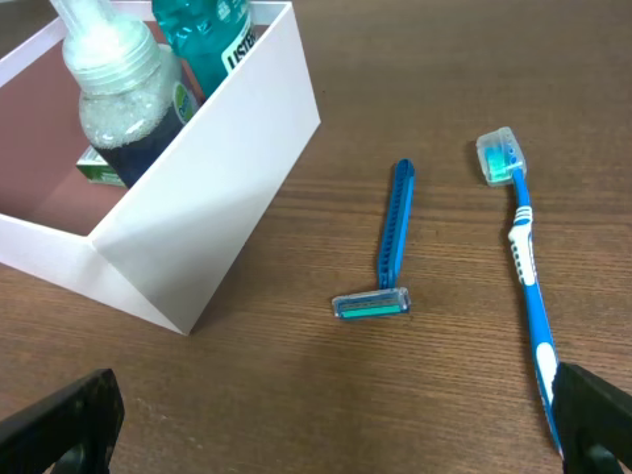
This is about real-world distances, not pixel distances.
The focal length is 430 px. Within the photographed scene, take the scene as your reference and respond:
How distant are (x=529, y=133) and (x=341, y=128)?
13.2cm

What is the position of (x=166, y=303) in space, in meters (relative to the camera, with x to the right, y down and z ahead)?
(-0.076, 0.034, 0.220)

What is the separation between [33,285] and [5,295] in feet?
0.065

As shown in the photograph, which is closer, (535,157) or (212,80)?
(212,80)

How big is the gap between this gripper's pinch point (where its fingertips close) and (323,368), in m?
0.125

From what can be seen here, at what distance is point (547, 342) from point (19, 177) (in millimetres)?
363

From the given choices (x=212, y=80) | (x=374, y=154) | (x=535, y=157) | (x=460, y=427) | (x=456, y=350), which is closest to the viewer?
(x=460, y=427)

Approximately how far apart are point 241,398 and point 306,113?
0.196 meters

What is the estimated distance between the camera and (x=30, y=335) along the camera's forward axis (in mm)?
267

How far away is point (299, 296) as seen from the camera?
24.3cm

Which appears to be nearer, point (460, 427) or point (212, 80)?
point (460, 427)

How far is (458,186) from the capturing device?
0.877ft

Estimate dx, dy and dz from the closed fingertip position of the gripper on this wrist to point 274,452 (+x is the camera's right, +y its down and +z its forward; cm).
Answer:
(-2.1, 6.4, 10.1)

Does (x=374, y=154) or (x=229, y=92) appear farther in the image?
(x=374, y=154)

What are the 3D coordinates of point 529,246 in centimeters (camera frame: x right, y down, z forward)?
(11.2, 0.5, 21.9)

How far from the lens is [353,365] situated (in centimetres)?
21.3

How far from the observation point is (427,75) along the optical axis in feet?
1.127

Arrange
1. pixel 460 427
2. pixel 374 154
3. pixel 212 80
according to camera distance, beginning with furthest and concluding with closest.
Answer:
1. pixel 374 154
2. pixel 212 80
3. pixel 460 427

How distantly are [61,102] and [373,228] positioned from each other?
0.265m

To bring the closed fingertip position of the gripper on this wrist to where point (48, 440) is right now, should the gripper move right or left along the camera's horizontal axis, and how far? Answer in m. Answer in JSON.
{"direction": "left", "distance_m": 0.047}

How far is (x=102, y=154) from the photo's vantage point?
219 mm

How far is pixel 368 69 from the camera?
14.41 inches

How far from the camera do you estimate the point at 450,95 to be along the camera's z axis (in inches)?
12.68

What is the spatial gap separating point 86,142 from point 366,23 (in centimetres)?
28.1

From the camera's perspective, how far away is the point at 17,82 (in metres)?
0.307

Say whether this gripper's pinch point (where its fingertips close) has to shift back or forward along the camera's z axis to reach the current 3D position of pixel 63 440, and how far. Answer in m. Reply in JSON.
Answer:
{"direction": "back", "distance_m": 0.018}

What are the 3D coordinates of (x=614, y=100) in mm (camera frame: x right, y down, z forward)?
(203, -93, 283)
